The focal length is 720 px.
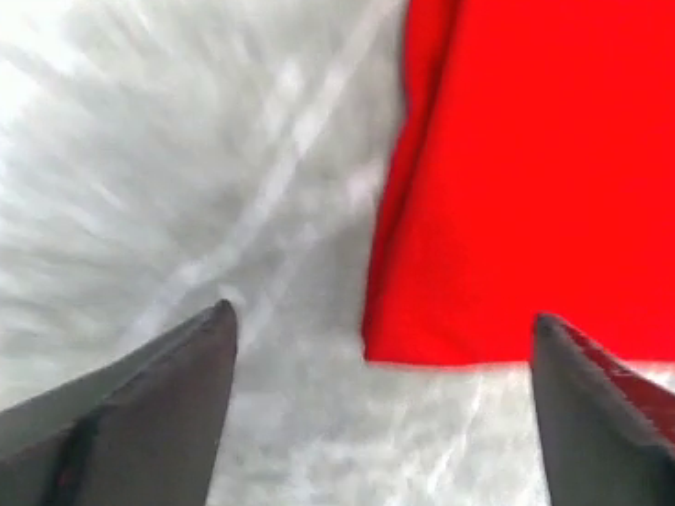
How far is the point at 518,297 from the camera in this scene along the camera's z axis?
0.851 feet

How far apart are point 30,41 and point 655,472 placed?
0.190 metres

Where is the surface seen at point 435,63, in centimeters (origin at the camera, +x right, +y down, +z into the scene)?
(3.2, -6.1, 22.9)

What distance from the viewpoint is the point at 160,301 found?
23.1 cm

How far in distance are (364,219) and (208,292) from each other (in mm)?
58

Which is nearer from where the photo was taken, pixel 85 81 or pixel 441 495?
pixel 85 81

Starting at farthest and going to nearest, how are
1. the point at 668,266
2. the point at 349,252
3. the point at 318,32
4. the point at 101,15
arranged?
the point at 668,266
the point at 349,252
the point at 318,32
the point at 101,15

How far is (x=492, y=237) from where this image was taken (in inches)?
9.69

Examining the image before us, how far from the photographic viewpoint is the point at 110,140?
214 mm

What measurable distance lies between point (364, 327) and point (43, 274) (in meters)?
0.104

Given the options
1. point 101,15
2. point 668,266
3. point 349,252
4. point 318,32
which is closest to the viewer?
point 101,15

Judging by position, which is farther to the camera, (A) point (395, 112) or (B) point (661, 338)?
(B) point (661, 338)

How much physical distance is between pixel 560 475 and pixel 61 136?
16.2 centimetres

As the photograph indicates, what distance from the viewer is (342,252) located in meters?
0.251

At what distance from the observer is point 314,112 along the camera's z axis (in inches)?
9.22

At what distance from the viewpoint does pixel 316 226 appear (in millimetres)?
245

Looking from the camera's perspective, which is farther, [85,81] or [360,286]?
[360,286]

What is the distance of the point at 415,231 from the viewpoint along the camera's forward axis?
0.769 feet

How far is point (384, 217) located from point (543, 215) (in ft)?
0.189

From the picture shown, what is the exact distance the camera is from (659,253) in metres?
0.283

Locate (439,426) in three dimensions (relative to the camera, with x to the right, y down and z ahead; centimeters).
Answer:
(4.1, 6.9, 28.5)

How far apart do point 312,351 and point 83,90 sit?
0.369 feet

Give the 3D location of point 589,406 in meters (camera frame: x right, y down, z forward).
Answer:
(0.035, 0.021, 0.098)
